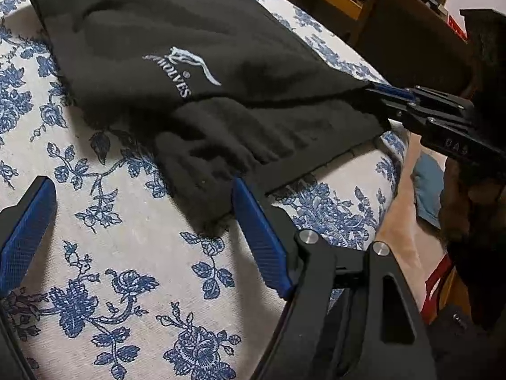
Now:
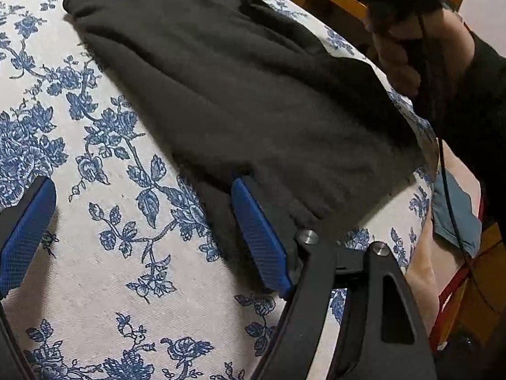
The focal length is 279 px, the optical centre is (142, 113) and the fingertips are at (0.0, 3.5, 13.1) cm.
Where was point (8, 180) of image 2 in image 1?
out of view
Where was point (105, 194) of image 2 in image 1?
[62, 135]
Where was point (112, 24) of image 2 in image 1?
[87, 3]
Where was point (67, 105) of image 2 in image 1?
[37, 65]
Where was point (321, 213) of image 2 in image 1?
[265, 157]
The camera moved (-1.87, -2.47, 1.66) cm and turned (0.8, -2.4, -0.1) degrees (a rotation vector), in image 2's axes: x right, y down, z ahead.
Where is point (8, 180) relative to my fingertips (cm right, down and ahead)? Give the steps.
Match in image 1: out of view, so can't triangulate
Depth ≈ 12.8 cm
Right of the camera ≈ -6.8 cm
Down from the camera ≈ 3.4 cm
From the fingertips = (right, down, depth) - fingertips = (-6.8, 3.4, 12.8) - (0.0, 3.5, 13.1) = (-6.8, -0.1, -0.3) cm
Between the fingers? no
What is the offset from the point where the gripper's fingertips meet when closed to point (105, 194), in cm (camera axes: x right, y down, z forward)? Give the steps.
Match in image 1: (62, 135)
Lens distortion: small
Without the rotation = (62, 135) rotated by (-0.8, 2.4, 0.1) degrees = (74, 139)
Parallax in y = 139 - 194 = -55 px
Pixels from centre = 139 - 113 = 26 px
Depth = (focal length * move down - pixels from centre * move ahead) / parallax = (279 * (-2.47) - 26 * 1.66) / (-55) = (-689.13 - 43.16) / (-55) = -732.29 / (-55) = 13.3 cm
Right of the camera ≈ -1.9 cm
Down from the camera ≈ 4.0 cm
From the fingertips = (right, down, depth) - fingertips = (-1.9, 4.0, 13.3) - (0.0, 3.5, 13.1) = (-1.9, 0.5, 0.2) cm
Between the fingers? yes
